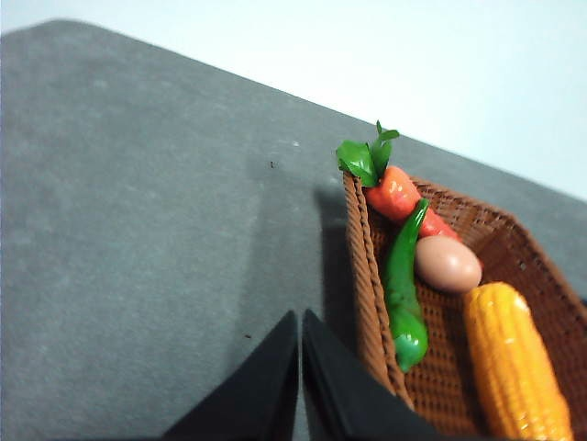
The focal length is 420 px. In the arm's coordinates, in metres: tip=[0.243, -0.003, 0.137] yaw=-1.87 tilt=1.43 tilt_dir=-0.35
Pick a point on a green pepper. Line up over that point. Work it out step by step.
Green pepper: at (403, 293)
Going straight down, the gripper lands: below the picture
Offset right in the picture ~ 0.104 m
Offset up in the picture ~ 0.141 m
Picture right, in the arm's axes = (cos(yaw), sin(yaw)) = (cos(-1.87), sin(-1.87)) = (-0.295, -0.956)
Picture up, in the arm's axes = (-sin(yaw), cos(yaw)) = (0.956, -0.295)
Move = offset right * picture right + offset up * picture up = 0.104 * (-0.295, -0.956) + 0.141 * (0.956, -0.295) = (0.104, -0.141) m
New position = tip + move = (0.243, -0.003) + (0.104, -0.141) = (0.347, -0.144) m
Length of the move = sqrt(0.104**2 + (-0.141)**2) = 0.175 m
Lined up before moving (within 0.02 m)? 0.175 >= 0.02, so no
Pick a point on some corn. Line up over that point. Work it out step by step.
Corn: at (516, 363)
Going straight down, the gripper lands: below the picture
Offset right in the picture ~ 0.162 m
Offset up in the picture ~ 0.088 m
Picture right, in the arm's axes = (cos(yaw), sin(yaw)) = (cos(-1.87), sin(-1.87)) = (-0.295, -0.956)
Picture up, in the arm's axes = (-sin(yaw), cos(yaw)) = (0.956, -0.295)
Move = offset right * picture right + offset up * picture up = 0.162 * (-0.295, -0.956) + 0.088 * (0.956, -0.295) = (0.036, -0.181) m
New position = tip + move = (0.243, -0.003) + (0.036, -0.181) = (0.279, -0.184) m
Length of the move = sqrt(0.036**2 + (-0.181)**2) = 0.185 m
Lined up before moving (within 0.02 m)? 0.185 >= 0.02, so no
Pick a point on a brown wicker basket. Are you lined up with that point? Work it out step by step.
Brown wicker basket: at (515, 239)
Going straight down, the gripper lands: below the picture
Offset right in the picture ~ 0.243 m
Offset up in the picture ~ 0.259 m
Picture right, in the arm's axes = (cos(yaw), sin(yaw)) = (cos(-1.87), sin(-1.87)) = (-0.295, -0.956)
Picture up, in the arm's axes = (-sin(yaw), cos(yaw)) = (0.956, -0.295)
Move = offset right * picture right + offset up * picture up = 0.243 * (-0.295, -0.956) + 0.259 * (0.956, -0.295) = (0.176, -0.309) m
New position = tip + move = (0.243, -0.003) + (0.176, -0.309) = (0.419, -0.312) m
Length of the move = sqrt(0.176**2 + (-0.309)**2) = 0.356 m
Lined up (within 0.02 m)? 0.356 >= 0.02, so no
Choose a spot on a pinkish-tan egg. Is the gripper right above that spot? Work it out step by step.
Pinkish-tan egg: at (447, 265)
Going straight down, the gripper lands: below the picture
Offset right in the picture ~ 0.152 m
Offset up in the picture ~ 0.190 m
Picture right, in the arm's axes = (cos(yaw), sin(yaw)) = (cos(-1.87), sin(-1.87)) = (-0.295, -0.956)
Picture up, in the arm's axes = (-sin(yaw), cos(yaw)) = (0.956, -0.295)
Move = offset right * picture right + offset up * picture up = 0.152 * (-0.295, -0.956) + 0.190 * (0.956, -0.295) = (0.137, -0.201) m
New position = tip + move = (0.243, -0.003) + (0.137, -0.201) = (0.380, -0.204) m
Length of the move = sqrt(0.137**2 + (-0.201)**2) = 0.243 m
Lined up (within 0.02 m)? 0.243 >= 0.02, so no
